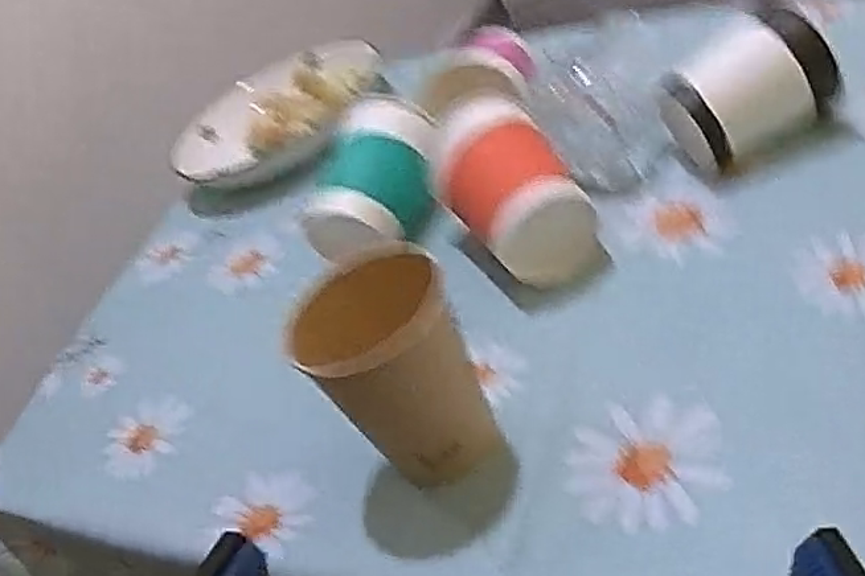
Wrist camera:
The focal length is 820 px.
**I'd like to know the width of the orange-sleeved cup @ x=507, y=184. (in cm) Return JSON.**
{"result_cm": 6.0}

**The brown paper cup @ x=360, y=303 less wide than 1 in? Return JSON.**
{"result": false}

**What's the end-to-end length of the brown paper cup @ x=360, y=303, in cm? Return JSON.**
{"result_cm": 10.3}

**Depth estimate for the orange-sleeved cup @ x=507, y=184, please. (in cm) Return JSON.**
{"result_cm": 40.3}

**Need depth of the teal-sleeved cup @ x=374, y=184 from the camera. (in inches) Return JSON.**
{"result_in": 18.4}

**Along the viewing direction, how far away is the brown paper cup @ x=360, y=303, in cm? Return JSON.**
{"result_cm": 34.0}

